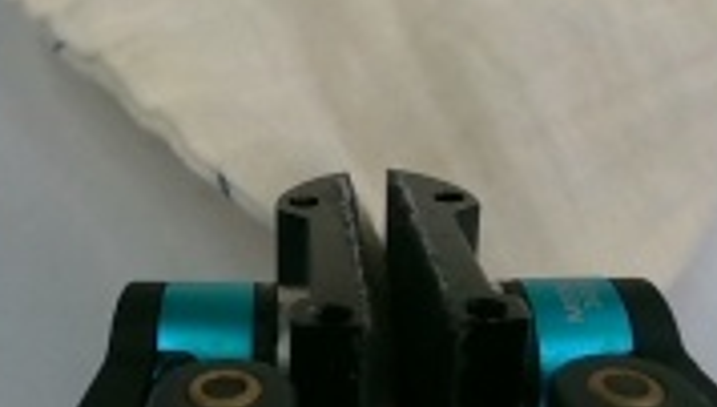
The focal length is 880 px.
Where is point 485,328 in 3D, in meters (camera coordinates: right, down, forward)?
(0.011, 0.011, 0.077)

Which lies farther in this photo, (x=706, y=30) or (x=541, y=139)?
(x=706, y=30)

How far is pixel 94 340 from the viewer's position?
0.445 ft

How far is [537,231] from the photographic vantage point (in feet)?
0.425

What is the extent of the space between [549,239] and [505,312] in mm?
52

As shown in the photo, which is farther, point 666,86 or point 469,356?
point 666,86

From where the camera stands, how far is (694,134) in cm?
14.8

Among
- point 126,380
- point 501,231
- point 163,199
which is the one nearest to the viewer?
point 126,380

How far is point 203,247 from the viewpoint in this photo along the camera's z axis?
0.142 m

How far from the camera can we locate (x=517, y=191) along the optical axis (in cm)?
13.1

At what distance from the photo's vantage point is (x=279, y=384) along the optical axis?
70mm

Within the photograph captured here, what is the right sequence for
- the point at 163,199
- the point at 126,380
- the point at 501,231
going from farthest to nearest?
the point at 163,199 > the point at 501,231 > the point at 126,380

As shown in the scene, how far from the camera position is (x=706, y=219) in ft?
0.494

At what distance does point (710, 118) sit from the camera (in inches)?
5.97

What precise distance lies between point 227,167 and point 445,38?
0.042 meters

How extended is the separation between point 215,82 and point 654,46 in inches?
2.90

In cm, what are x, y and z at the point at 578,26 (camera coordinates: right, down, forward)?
(3.6, -2.9, 14.9)

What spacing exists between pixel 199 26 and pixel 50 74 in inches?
1.48

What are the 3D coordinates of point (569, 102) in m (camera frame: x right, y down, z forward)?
(0.032, -0.016, 0.140)

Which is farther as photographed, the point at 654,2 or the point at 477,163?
the point at 654,2

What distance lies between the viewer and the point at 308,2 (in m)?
0.147

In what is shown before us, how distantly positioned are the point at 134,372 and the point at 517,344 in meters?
0.034

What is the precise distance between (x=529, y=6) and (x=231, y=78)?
52mm
